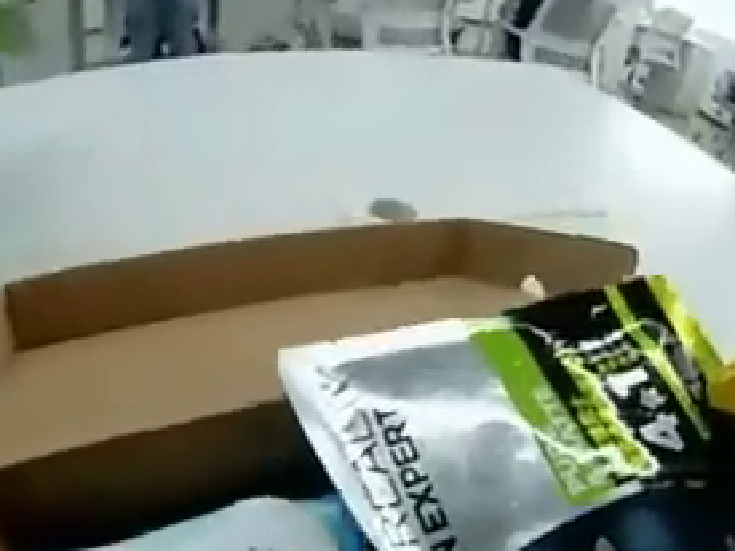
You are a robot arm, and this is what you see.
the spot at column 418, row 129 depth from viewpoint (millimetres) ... 677
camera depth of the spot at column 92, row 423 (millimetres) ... 185
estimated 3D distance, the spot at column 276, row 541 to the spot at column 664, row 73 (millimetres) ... 5108
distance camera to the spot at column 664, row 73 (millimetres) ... 4203
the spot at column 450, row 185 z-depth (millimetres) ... 557
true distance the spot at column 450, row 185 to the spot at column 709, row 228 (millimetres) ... 329
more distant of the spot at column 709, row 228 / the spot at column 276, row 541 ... spot at column 709, row 228
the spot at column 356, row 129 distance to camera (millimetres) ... 653
